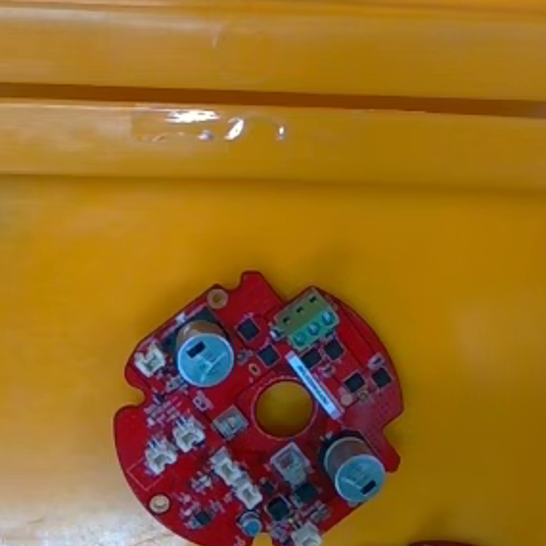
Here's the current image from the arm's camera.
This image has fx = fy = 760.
**Question:** Would you mind estimating how wide the circuit board at pixel column 200, row 449 is? I need it in centimeters. A rough figure will do. Format: JSON
**Answer:** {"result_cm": 9}

**Question:** Let me know the depth of the circuit board at pixel column 200, row 449. I need it in centimeters. A rough figure will do. Format: JSON
**Answer:** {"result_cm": 24}

